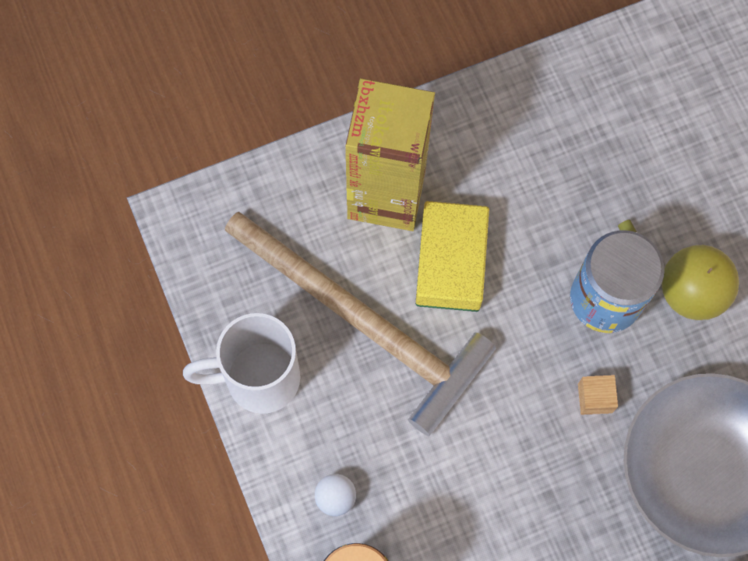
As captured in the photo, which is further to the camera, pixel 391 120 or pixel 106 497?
pixel 106 497

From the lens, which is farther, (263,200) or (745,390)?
(263,200)

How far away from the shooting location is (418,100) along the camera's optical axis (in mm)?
1248

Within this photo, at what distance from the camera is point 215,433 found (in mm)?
2109

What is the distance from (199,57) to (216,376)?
3.497 feet

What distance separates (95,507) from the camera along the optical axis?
207.4cm

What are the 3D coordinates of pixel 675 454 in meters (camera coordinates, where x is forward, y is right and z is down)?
(1.351, 0.295, 0.170)

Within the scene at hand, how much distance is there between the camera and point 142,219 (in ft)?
4.66

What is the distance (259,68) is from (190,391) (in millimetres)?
553

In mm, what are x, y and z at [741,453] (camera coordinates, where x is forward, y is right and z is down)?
(1352, 360, 169)

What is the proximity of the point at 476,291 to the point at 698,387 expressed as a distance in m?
0.23

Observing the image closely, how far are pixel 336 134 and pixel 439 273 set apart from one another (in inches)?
7.86

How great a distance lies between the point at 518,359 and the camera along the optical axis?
4.533 feet

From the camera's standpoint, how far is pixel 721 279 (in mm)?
1338

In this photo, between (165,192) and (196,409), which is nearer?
(165,192)

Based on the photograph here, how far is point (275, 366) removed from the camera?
137.3cm

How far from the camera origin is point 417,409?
134.5 centimetres
